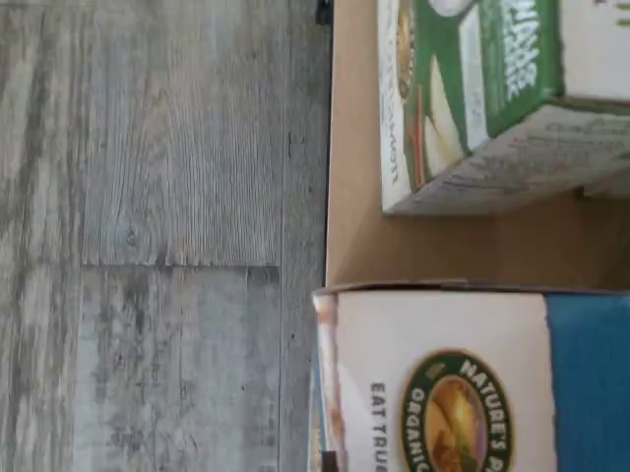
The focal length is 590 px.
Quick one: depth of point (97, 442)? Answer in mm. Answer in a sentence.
Seen from the camera, point (97, 442) lies at a depth of 389 mm.
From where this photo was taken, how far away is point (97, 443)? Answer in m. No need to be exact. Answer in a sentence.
Relative to the camera, point (97, 443) sits at a depth of 0.39 m.
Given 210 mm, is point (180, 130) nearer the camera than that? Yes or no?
No.
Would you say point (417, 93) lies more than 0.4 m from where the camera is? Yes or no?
No.
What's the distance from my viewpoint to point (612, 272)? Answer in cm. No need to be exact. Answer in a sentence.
Point (612, 272) has a depth from the camera of 33 cm.
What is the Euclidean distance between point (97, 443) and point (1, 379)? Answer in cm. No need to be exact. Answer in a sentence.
The distance of point (97, 443) from point (1, 379) is about 8 cm.
